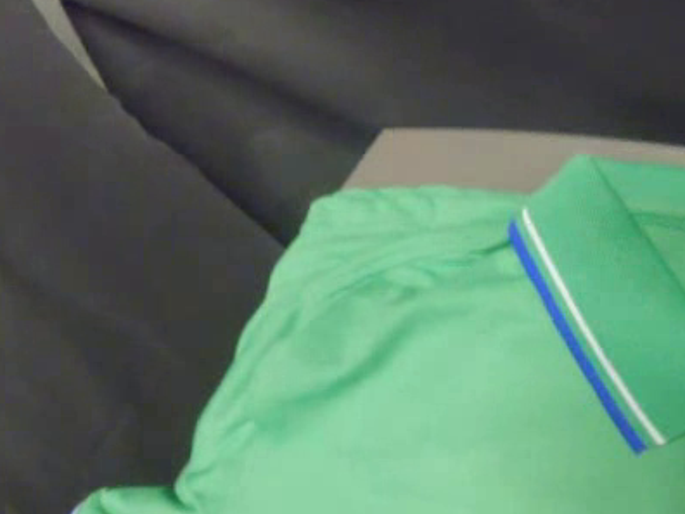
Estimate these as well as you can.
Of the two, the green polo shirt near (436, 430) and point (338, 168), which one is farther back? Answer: point (338, 168)
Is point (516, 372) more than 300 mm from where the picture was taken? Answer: no
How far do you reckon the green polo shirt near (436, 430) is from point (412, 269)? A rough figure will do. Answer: 74 mm
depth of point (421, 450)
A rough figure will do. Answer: 170 mm
